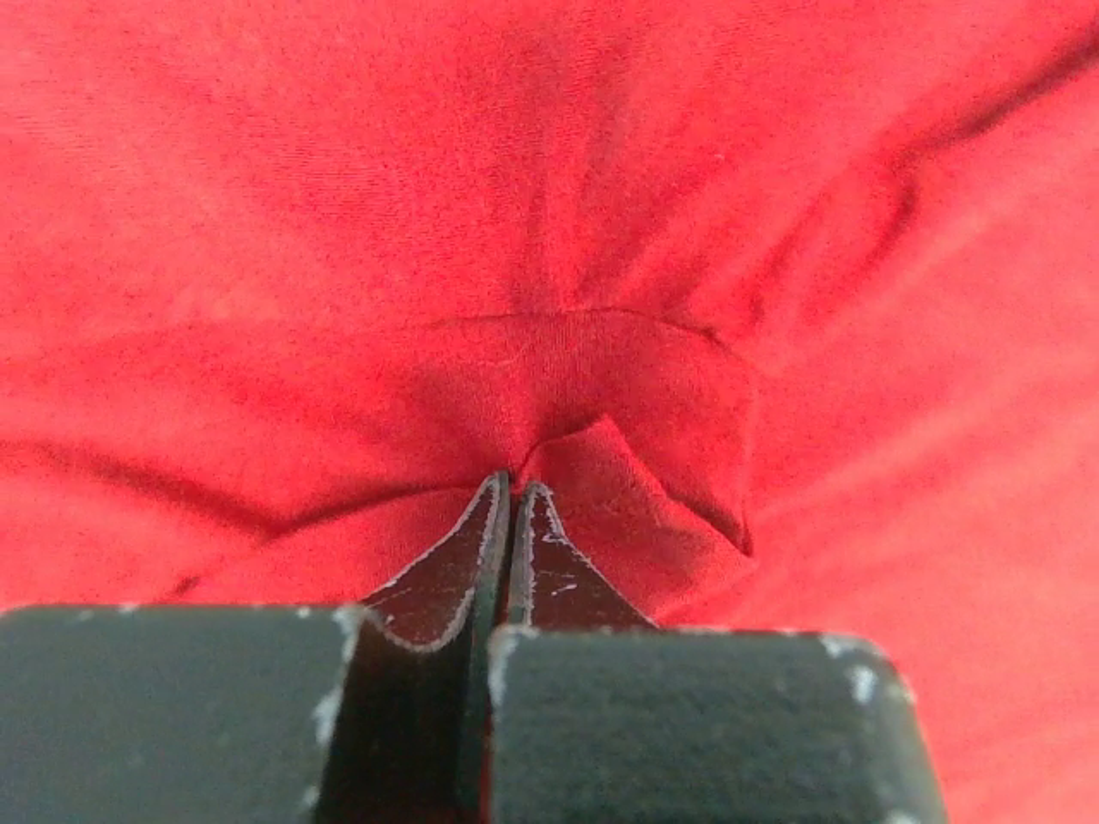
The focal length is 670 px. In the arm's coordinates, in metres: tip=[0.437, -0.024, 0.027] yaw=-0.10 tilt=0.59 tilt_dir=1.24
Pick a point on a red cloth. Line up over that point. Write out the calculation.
Red cloth: at (734, 270)
Spot straight below the gripper: (515, 475)
Error right in the image: about 0.048 m
Error up in the image: about 0.049 m
Image right, in the arm's axes = (cos(yaw), sin(yaw)) = (cos(-0.10), sin(-0.10)) = (0.995, -0.100)
Image up, in the arm's axes = (-sin(yaw), cos(yaw)) = (0.100, 0.995)
Move = error right * image right + error up * image up = 0.048 * (0.995, -0.100) + 0.049 * (0.100, 0.995) = (0.053, 0.044) m
Goal = tip + move = (0.437, -0.024) + (0.053, 0.044) = (0.490, 0.020) m
Length of the move = sqrt(0.053^2 + 0.044^2) = 0.069 m
Already lined up (within 0.02 m)? 0.069 >= 0.02, so no
